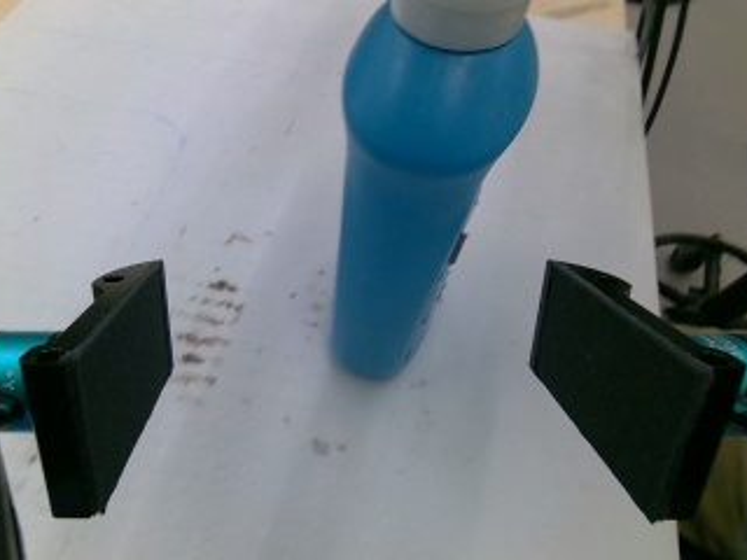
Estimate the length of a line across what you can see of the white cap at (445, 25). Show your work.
Physical span ~ 3.1 cm
Opposite edges: (400, 25), (519, 25)
Span in pixels = 519 - 400 = 119 px
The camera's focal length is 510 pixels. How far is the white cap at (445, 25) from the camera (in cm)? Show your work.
Depth = focal length * physical span / span in pixels = 510 * 3.1 / 119 = 13.3 cm
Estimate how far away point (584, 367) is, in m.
0.09
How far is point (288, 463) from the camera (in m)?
0.24
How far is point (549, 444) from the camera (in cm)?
24.3
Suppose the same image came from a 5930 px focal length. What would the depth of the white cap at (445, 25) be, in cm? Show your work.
Depth = focal length * physical span / span in pixels = 5930 * 3.1 / 119 = 154.5 cm
